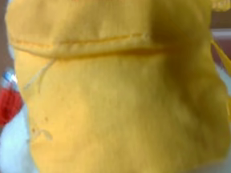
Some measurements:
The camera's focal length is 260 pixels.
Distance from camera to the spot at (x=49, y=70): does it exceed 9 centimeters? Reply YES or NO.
NO
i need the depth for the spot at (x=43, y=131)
6.4 centimeters
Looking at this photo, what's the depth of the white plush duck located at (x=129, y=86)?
5.8 centimeters
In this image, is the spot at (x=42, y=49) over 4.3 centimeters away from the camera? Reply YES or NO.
YES
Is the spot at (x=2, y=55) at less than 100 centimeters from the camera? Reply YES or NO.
YES
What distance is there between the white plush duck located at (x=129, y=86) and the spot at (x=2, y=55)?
47.2 centimeters
